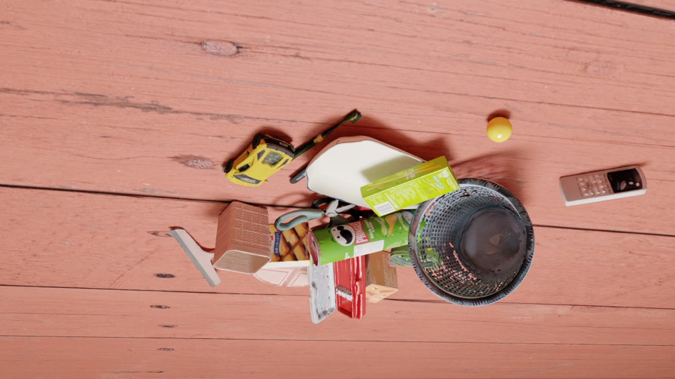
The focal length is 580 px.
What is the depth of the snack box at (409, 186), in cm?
99.8
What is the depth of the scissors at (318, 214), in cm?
111.2
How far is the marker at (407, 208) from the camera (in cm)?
111.1
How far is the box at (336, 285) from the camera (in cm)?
126.7
